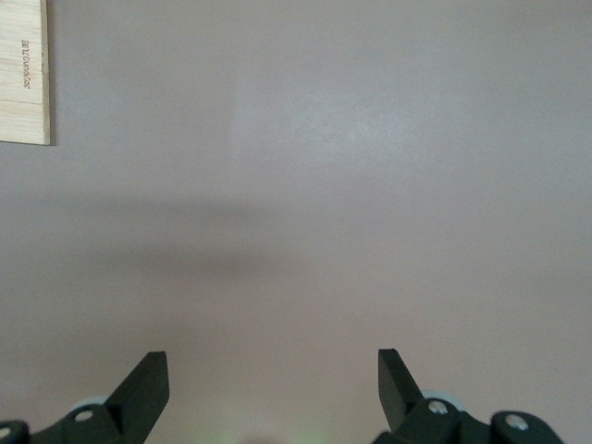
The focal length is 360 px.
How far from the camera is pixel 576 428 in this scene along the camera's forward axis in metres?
0.72

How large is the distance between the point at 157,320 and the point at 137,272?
3.80 inches

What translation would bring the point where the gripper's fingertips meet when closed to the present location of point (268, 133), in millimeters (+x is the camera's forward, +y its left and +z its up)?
(432, 38, 209)

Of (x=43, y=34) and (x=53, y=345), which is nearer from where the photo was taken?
(x=43, y=34)

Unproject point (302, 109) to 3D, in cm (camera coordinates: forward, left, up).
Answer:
(59.0, -0.8, 18.8)

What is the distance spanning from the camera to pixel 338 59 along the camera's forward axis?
0.58m

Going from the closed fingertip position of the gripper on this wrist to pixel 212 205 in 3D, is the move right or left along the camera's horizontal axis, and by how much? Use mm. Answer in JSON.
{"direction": "left", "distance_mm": 137}

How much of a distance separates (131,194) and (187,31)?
0.28 m

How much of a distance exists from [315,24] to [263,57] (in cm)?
9.9

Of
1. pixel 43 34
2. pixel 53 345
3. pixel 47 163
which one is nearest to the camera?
pixel 43 34

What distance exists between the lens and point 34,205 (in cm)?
60.6

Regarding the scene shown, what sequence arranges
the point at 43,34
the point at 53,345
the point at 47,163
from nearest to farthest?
the point at 43,34
the point at 47,163
the point at 53,345

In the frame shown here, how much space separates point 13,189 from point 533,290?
93.9 centimetres

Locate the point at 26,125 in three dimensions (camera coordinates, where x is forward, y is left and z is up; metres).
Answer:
(0.564, 0.433, 0.156)

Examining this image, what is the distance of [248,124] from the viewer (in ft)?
1.94

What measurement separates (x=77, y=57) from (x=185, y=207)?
290mm

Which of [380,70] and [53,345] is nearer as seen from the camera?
[380,70]

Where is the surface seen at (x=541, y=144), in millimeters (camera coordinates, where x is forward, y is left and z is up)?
(610, -419, 136)

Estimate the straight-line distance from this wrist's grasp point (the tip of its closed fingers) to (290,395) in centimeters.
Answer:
58.9

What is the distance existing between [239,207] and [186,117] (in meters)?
0.17

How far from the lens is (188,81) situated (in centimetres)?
57.8

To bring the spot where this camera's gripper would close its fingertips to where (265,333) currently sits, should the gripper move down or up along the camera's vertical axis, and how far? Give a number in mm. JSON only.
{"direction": "down", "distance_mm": 144}

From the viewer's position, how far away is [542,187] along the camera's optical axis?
2.048ft

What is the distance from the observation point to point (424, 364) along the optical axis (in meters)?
0.68

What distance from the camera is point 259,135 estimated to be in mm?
596

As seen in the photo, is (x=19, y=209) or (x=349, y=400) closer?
(x=19, y=209)

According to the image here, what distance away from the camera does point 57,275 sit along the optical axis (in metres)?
0.63
